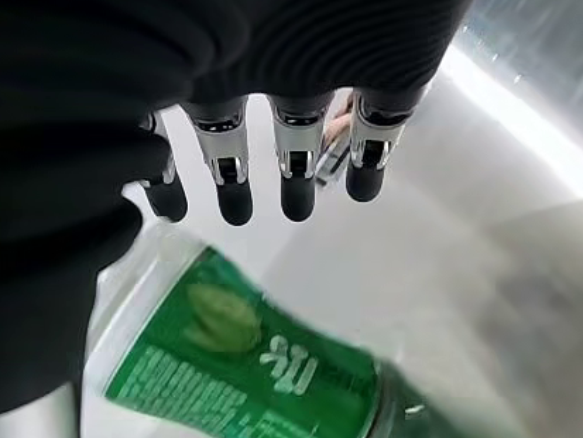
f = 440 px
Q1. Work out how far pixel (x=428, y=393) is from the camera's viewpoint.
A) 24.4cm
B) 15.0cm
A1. B

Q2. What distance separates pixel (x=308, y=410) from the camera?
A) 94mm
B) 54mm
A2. A

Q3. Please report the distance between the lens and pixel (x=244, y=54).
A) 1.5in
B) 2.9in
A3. B

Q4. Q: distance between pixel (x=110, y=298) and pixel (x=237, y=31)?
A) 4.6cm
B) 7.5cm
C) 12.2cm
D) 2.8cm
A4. A

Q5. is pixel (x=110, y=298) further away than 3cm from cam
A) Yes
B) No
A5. A

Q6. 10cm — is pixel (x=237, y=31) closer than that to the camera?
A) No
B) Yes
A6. B

